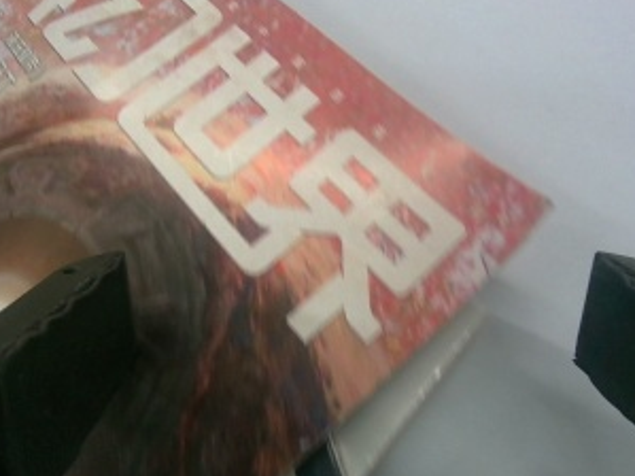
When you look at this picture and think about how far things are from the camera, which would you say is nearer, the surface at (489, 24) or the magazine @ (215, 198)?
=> Should be the magazine @ (215, 198).
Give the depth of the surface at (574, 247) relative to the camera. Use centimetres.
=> About 12.5 centimetres from the camera.
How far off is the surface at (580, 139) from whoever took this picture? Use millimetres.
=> Maybe 139 millimetres.
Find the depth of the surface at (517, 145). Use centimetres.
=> The surface at (517, 145) sits about 14.3 centimetres away.
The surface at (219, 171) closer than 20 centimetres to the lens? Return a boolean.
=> true
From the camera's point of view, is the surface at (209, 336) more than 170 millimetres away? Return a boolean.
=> false
